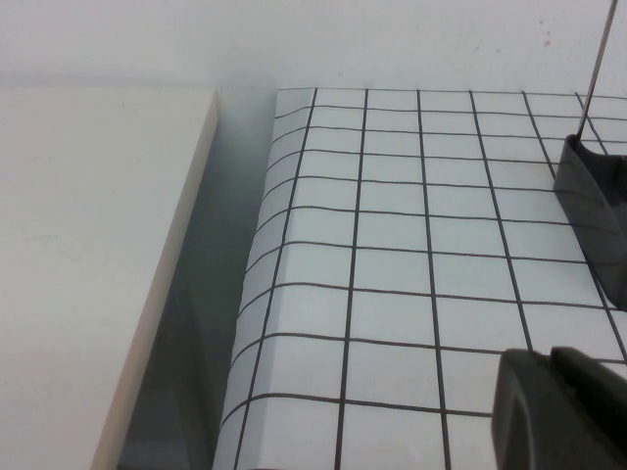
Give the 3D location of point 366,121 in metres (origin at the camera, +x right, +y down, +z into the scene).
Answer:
(0.047, -0.101, 0.493)

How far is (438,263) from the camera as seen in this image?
0.357 meters

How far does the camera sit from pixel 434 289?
340 millimetres

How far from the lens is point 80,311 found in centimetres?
33.4

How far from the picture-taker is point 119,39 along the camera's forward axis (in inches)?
21.12

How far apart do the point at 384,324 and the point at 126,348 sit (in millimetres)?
137

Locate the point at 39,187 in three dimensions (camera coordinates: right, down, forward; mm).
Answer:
(-197, -40, 434)

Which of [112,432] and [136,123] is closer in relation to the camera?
[112,432]

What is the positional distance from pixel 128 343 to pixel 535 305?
22.1 cm

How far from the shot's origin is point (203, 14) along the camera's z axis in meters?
0.515

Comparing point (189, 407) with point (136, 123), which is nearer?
point (136, 123)

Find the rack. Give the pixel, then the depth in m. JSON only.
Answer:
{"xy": [594, 211], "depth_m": 0.356}

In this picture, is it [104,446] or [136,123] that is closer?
[104,446]

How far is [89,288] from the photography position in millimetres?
349

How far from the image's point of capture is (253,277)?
369 mm

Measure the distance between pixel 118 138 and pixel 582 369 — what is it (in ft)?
1.489

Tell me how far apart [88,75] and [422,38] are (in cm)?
31.0

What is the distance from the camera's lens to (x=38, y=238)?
0.387 meters
